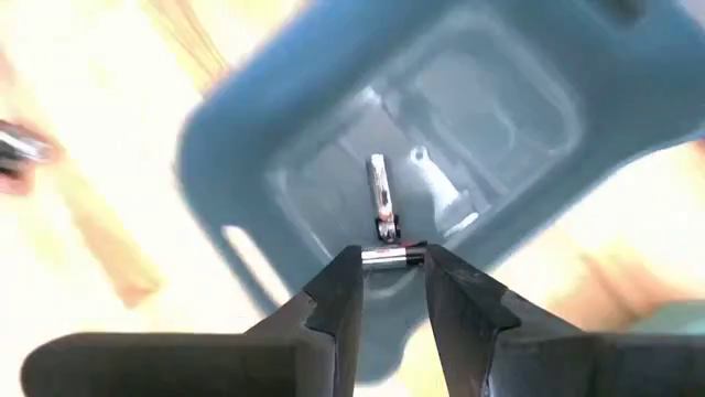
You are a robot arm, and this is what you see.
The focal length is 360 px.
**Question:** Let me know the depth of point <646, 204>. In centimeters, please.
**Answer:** 20.1 cm

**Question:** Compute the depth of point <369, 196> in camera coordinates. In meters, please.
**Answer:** 0.225 m

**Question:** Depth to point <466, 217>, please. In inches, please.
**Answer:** 8.4 in

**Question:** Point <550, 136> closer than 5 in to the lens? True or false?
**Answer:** False

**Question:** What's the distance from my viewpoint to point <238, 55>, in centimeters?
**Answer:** 25.0 cm

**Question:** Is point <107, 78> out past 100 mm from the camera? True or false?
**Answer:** True

